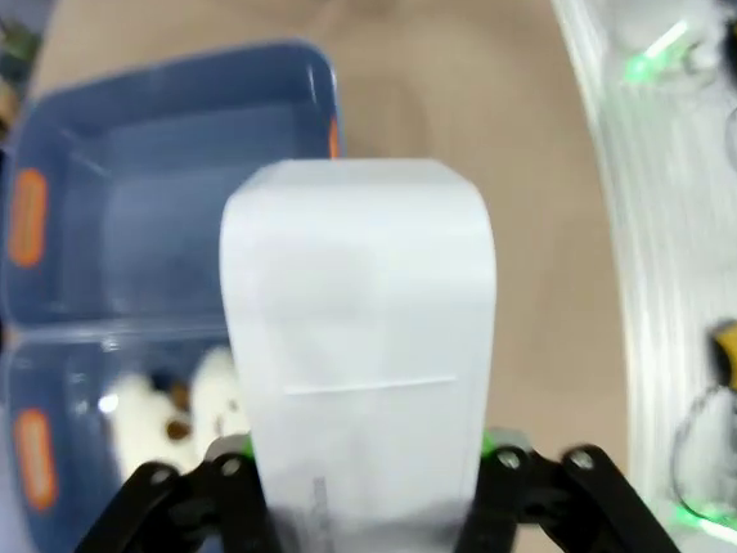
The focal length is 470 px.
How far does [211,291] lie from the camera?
0.37 m

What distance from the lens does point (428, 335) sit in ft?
0.26

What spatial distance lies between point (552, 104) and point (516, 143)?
0.204 ft

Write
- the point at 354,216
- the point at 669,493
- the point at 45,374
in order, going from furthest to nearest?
the point at 669,493
the point at 45,374
the point at 354,216

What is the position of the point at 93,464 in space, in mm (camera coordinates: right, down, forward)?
(-248, 170, 346)

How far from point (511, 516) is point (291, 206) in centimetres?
7.3

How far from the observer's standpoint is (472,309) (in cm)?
7.7

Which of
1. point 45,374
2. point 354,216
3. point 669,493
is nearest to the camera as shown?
point 354,216

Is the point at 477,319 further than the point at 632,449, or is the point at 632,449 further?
the point at 632,449

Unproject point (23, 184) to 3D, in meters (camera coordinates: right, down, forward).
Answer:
(-0.293, -0.078, 0.315)

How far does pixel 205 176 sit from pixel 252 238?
346 mm

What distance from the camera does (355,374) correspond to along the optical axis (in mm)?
80

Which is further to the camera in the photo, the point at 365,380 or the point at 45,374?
the point at 45,374

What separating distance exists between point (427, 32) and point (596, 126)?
28.0 centimetres

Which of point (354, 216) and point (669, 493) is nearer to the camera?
point (354, 216)

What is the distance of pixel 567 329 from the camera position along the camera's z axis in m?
0.37

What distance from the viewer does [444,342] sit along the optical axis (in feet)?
0.26

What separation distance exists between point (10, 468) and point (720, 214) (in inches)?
34.72

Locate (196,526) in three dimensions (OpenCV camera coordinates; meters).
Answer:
(-0.042, 0.061, 0.096)

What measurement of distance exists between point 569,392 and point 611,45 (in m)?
0.52

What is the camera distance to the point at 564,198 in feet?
1.28

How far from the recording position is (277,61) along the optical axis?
32.9 cm

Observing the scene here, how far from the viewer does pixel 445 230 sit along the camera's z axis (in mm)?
73
